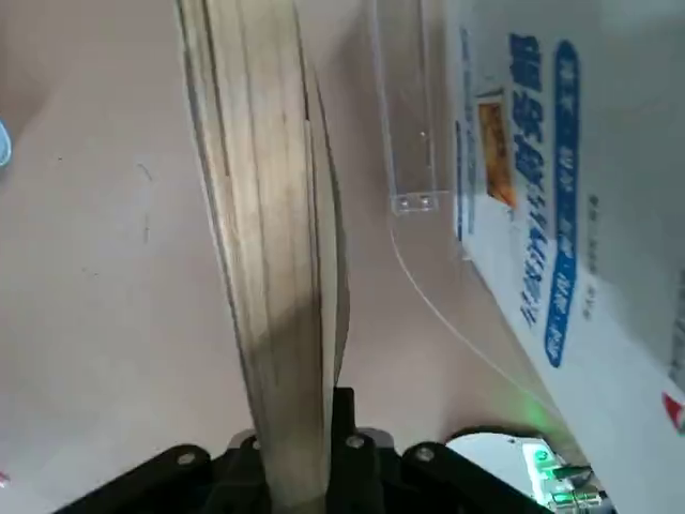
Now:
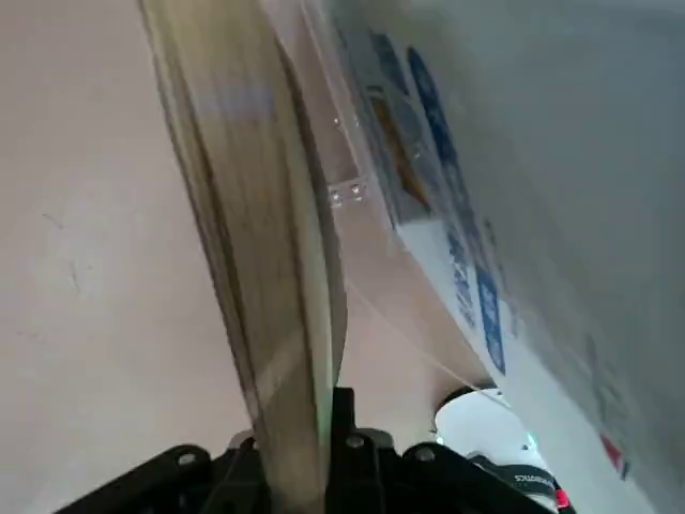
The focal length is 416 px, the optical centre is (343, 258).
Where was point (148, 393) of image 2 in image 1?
[175, 356]
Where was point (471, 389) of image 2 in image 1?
[479, 430]
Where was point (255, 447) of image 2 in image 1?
on the gripper
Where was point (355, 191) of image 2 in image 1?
[425, 201]
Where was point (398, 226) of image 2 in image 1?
[468, 234]
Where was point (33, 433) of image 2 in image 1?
[61, 369]
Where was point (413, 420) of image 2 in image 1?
hidden
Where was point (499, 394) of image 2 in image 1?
[511, 441]
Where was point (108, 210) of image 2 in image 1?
[196, 172]
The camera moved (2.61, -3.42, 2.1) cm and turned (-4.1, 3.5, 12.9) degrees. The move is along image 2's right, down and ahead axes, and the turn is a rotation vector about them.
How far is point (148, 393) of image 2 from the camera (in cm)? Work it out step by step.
In image 1: (175, 356)
Lens distortion: small
Corrected for the turn = (175, 356) rotated by (4.1, -3.5, -12.9) degrees = (171, 365)
Parallax in y = 365 - 393 = -28 px
Pixels from centre = 365 - 258 = 107 px
Depth = (focal length * move down - pixels from centre * move ahead) / parallax = (416 * (-3.42) - 107 * 2.1) / (-28) = (-1422.72 - 224.7) / (-28) = -1647.42 / (-28) = 58.8 cm
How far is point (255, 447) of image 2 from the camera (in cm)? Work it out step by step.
In image 1: it moves with the camera, so can't triangulate
Estimated depth ≈ 10.6 cm
